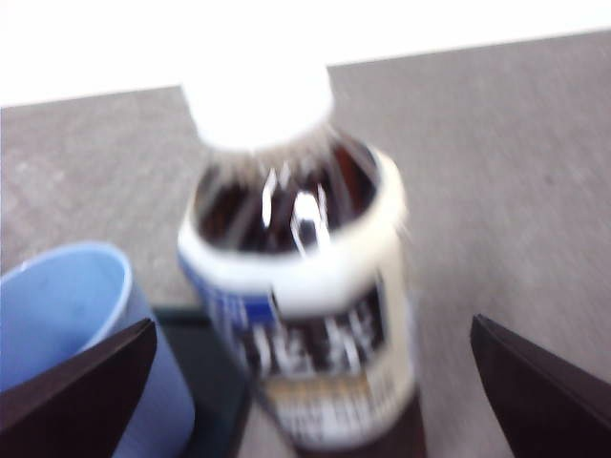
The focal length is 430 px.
What is the up/down distance the TCP must travel in the tool frame to align with the capped dark tea bottle at (301,316)? Measure in millimetres. No need to be exact.
Answer:
up: 12 millimetres
Could you work out how far sideways the hand has to go to line up with the capped dark tea bottle at (301,316)? Measure in millimetres. No need to be exact.
Answer:
left: 4 millimetres
Camera-to-capped dark tea bottle at (301,316) range?
A. 52 millimetres
B. 108 millimetres
C. 226 millimetres
Answer:
B
